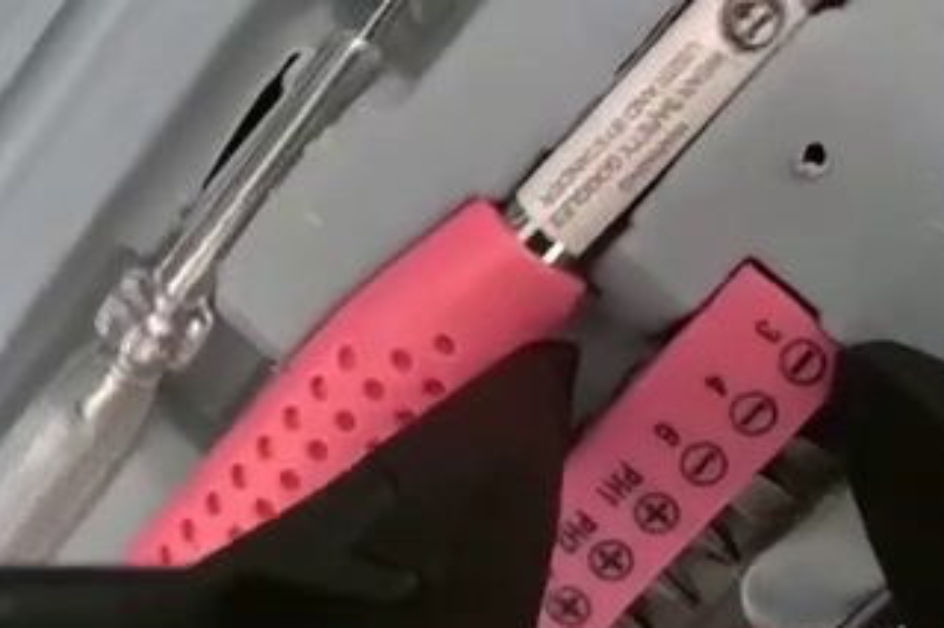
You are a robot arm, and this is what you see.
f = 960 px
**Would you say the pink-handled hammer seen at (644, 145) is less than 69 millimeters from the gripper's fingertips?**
yes

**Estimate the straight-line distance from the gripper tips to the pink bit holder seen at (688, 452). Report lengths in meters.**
approx 0.017 meters

